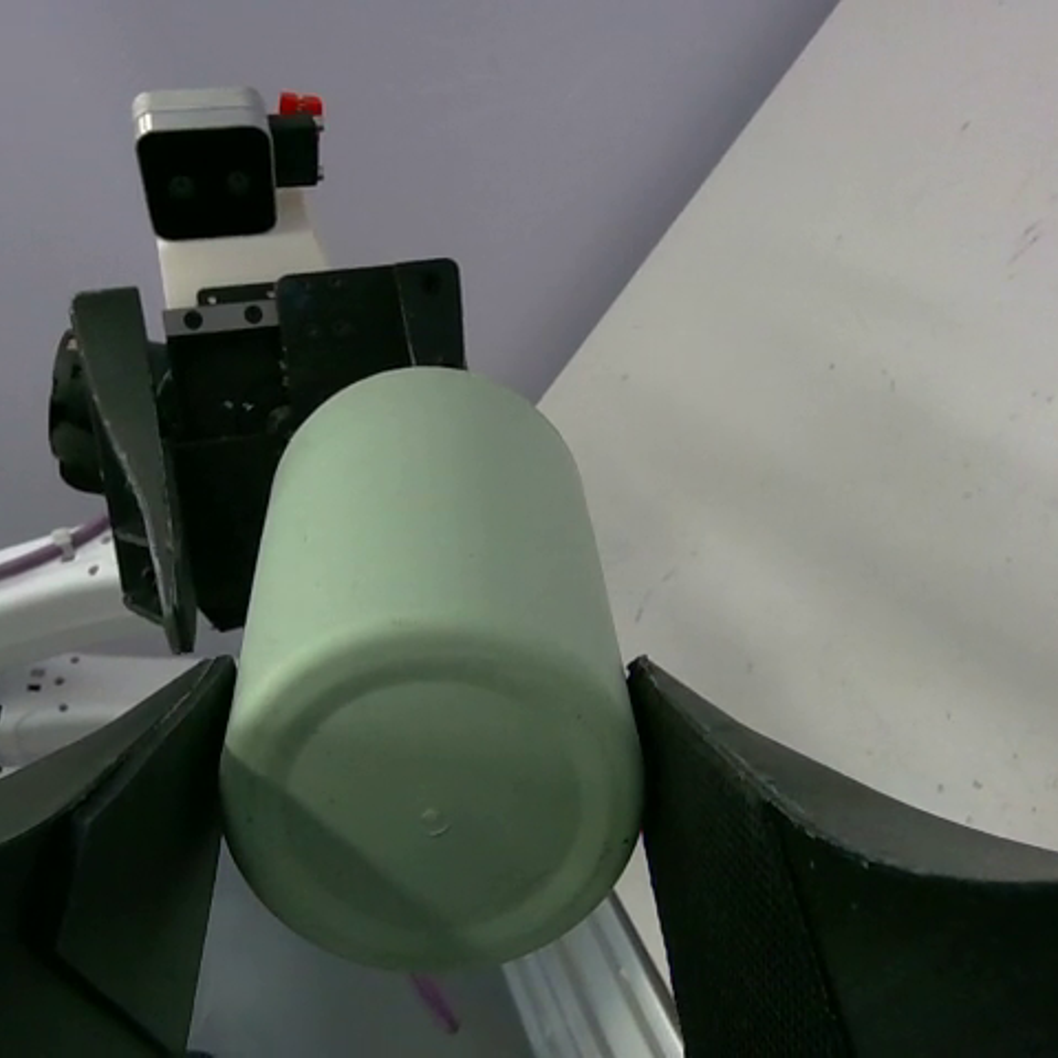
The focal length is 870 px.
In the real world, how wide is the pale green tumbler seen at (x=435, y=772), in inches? 2.1 inches.
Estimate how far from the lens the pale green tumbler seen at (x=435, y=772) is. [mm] 117 millimetres.
